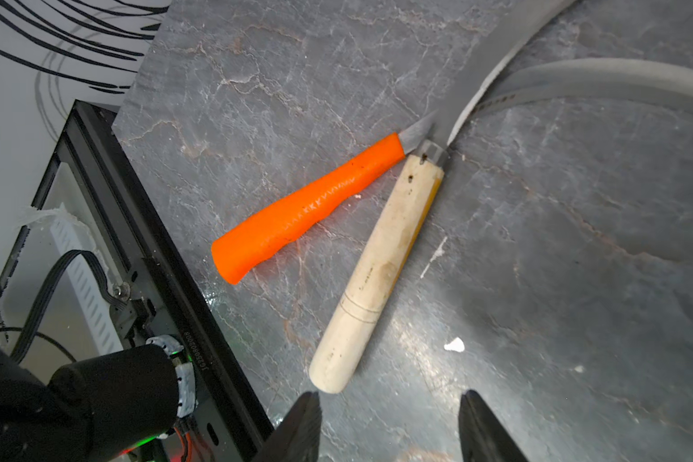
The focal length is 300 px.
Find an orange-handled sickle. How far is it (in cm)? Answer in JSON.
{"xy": [286, 219], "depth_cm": 18.7}
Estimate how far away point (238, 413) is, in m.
0.22
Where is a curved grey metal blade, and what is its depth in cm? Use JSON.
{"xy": [458, 101], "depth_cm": 15.4}
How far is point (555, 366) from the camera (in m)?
0.14
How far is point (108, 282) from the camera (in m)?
0.28
